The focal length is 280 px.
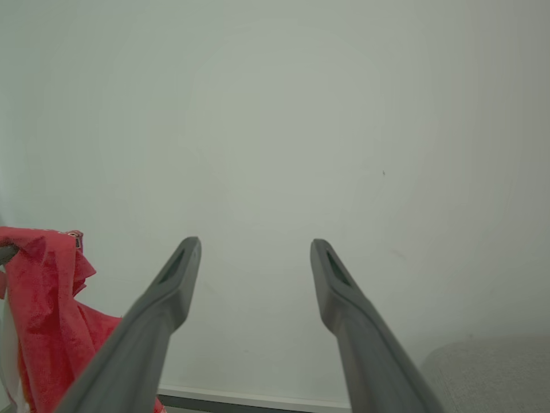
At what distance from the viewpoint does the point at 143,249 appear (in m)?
0.681

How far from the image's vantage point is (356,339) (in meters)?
0.069

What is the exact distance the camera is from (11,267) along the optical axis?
0.649ft

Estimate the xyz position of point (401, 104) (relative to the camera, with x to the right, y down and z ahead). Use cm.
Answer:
(22.3, -18.1, 51.7)

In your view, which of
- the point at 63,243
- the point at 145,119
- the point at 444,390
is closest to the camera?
the point at 63,243

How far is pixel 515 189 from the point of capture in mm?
498

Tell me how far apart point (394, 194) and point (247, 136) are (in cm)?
31.3

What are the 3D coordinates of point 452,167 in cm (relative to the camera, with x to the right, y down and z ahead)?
(31.6, -6.9, 51.4)

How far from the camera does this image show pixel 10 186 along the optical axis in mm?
752

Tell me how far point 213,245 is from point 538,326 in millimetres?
680

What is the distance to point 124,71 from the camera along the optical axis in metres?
0.619

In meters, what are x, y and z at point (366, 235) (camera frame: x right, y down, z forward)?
(0.181, 0.059, 0.565)

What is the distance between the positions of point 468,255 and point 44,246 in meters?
0.642

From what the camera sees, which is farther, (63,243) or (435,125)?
(435,125)

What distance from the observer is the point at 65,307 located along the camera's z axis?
20.2 cm

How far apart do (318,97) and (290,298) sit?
42.4 cm

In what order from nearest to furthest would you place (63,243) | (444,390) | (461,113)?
(63,243) → (444,390) → (461,113)

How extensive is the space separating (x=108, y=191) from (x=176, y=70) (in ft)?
1.108

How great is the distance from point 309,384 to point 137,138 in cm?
72.0

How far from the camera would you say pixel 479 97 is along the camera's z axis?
490mm

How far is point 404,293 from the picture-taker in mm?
567

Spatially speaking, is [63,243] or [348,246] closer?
[63,243]
